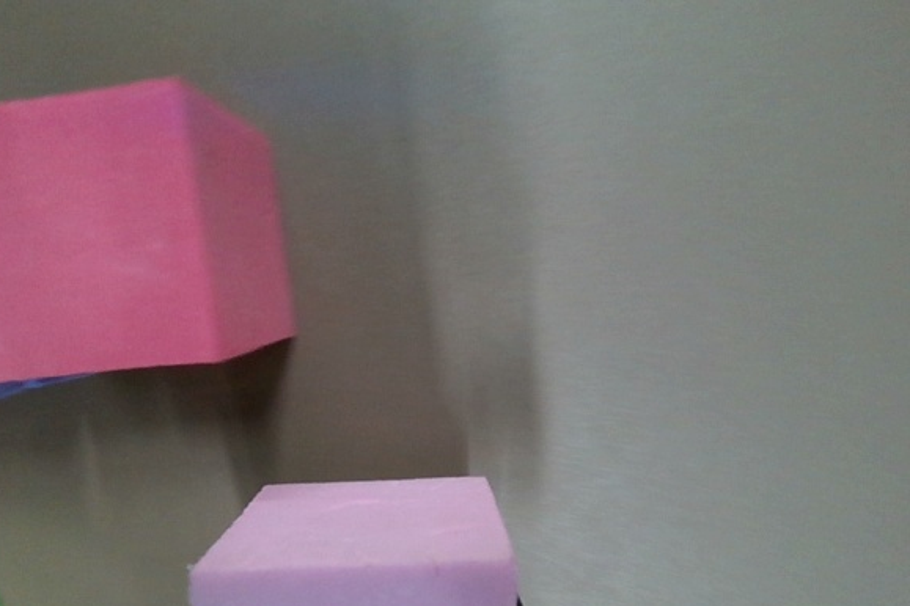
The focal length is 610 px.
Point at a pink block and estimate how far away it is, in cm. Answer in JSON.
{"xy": [109, 219], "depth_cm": 12.7}
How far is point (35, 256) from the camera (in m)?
0.13
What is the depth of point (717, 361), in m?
0.18
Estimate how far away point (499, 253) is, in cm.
17.8
